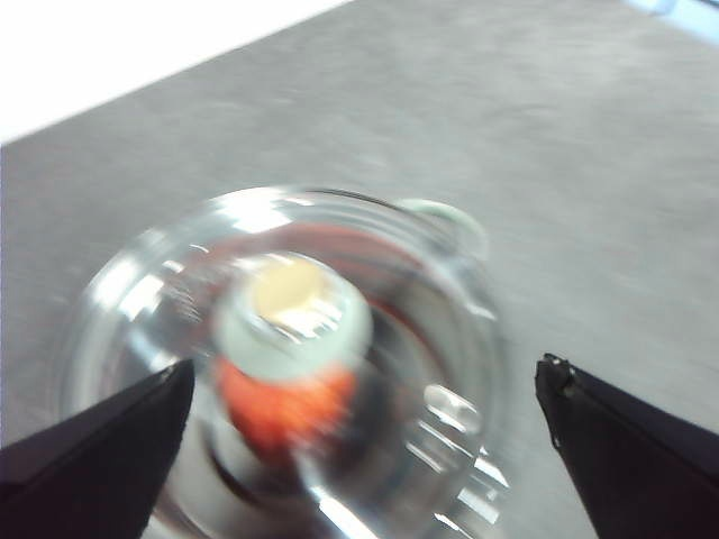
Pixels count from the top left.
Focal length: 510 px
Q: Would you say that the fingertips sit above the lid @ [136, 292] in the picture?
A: no
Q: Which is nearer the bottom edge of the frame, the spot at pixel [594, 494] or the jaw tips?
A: the spot at pixel [594, 494]
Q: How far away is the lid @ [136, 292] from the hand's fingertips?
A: approx. 21.8 cm
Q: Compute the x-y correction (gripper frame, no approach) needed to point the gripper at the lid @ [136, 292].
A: left by 13.6 cm and down by 4.7 cm
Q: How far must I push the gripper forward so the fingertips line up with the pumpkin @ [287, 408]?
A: approx. 13.1 cm
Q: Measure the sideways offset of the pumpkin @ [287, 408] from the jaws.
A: left by 4.6 cm
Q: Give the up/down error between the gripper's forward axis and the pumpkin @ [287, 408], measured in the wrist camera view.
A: down by 10.4 cm
